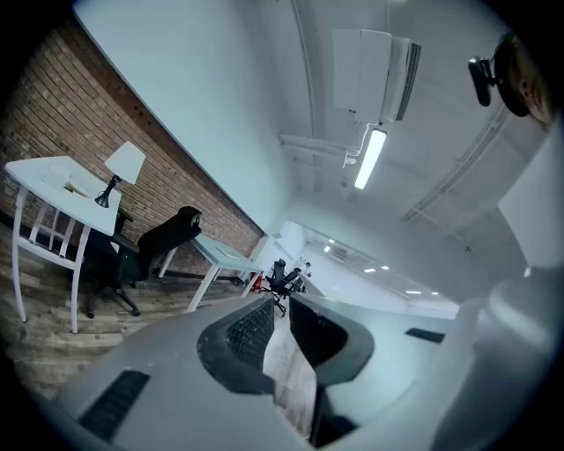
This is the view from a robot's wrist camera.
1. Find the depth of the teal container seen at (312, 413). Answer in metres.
Teal container not visible
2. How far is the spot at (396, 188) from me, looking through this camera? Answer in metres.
Approximately 2.30 m
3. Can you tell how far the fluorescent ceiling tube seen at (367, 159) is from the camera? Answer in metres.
Approximately 1.66 m
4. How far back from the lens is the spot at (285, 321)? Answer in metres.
Approximately 2.46 m
